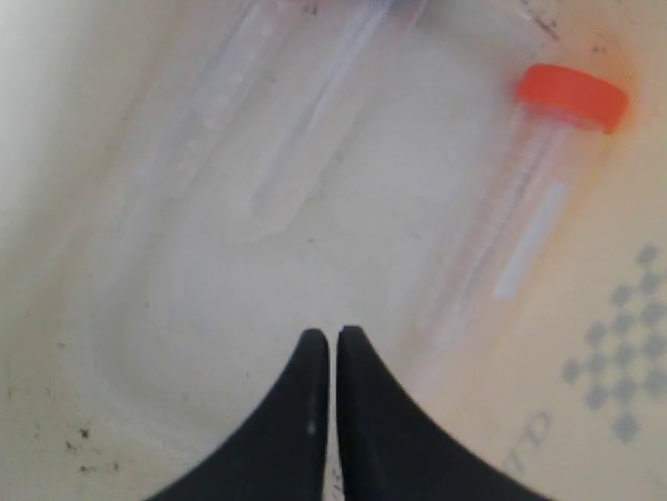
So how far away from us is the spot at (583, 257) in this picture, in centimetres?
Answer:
It's about 20 cm away.
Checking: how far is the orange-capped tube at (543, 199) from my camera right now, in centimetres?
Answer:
Approximately 20 cm.
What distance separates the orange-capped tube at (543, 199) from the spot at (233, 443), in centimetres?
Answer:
roughly 16 cm
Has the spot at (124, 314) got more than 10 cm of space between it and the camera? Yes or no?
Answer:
yes
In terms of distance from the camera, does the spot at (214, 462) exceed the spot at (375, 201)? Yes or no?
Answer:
no
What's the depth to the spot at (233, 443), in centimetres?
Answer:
Depth: 7 cm.
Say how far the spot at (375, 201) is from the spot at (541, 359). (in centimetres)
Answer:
9 cm or so.
